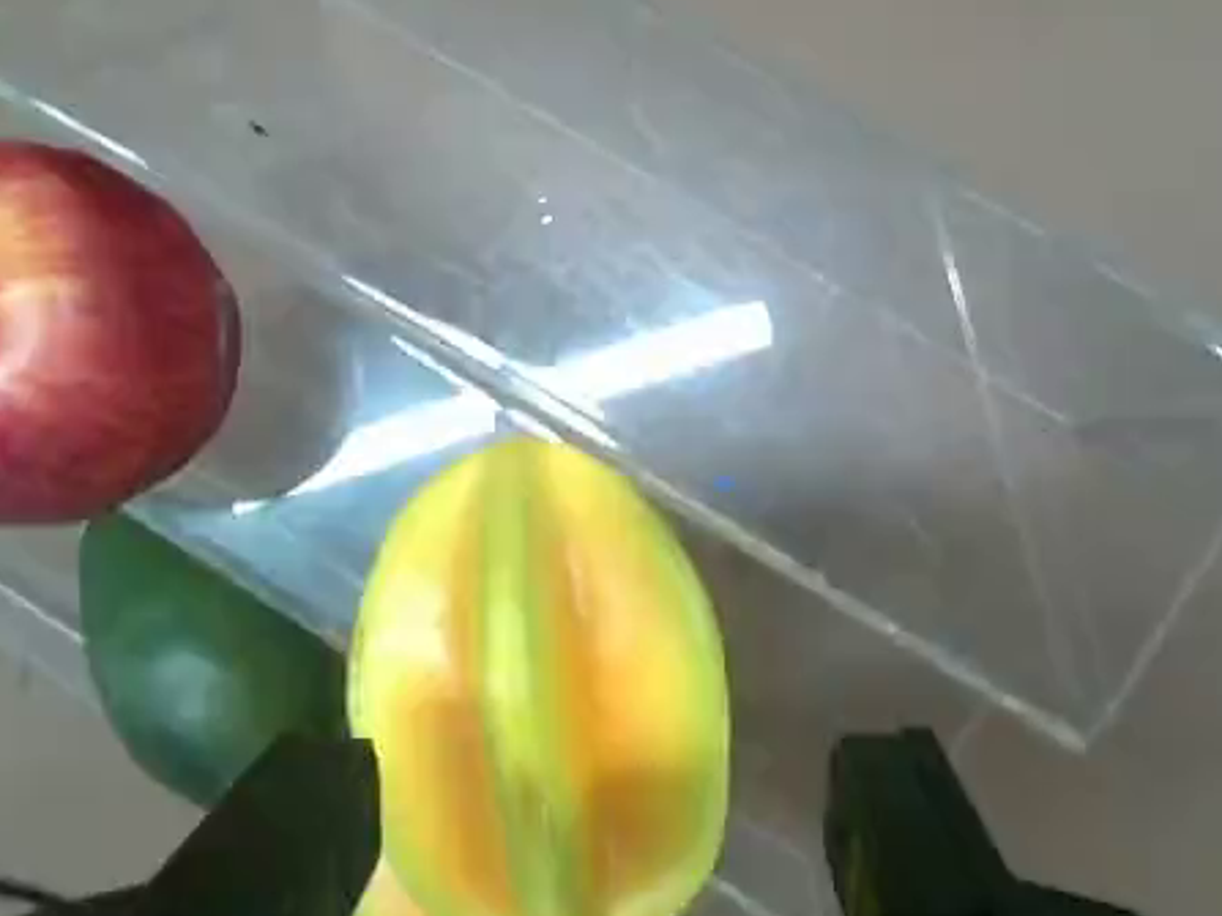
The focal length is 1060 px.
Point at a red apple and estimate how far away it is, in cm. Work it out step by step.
Location: (17, 343)
Opposite edges: (17, 143), (17, 520)
Span in the image = 520 - 143 = 377 px
True span ≈ 7.2 cm
Depth = focal length * true span / span in the image = 1060 * 7.2 / 377 = 20.2 cm
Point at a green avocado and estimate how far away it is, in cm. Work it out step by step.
Location: (206, 671)
Opposite edges: (133, 756), (241, 587)
Span in the image = sqrt((241 - 133)^2 + (756 - 587)^2) = 201 px
True span ≈ 5.1 cm
Depth = focal length * true span / span in the image = 1060 * 5.1 / 201 = 26.9 cm
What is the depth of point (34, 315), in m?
0.190
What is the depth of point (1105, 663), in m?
0.331
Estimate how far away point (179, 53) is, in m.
0.356
